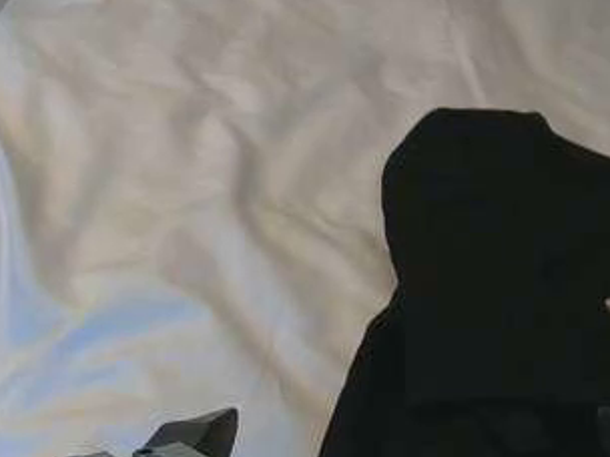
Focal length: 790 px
The distance between the camera and the spot at pixel [510, 271] comes out to 426 mm.
The distance between the camera and the spot at pixel [157, 105] comes out to 531 mm.
The distance between the camera and the spot at pixel [57, 83] comes out to 537 mm.
The distance between the camera and the spot at pixel [550, 369] comes out to 351 mm.
The distance between the camera and the spot at pixel [358, 445] comes out to 286 mm.
The distance between the camera and the spot at pixel [97, 297] comes out to 364 mm.
The camera depth at the spot at pixel [584, 189] is 549 mm.
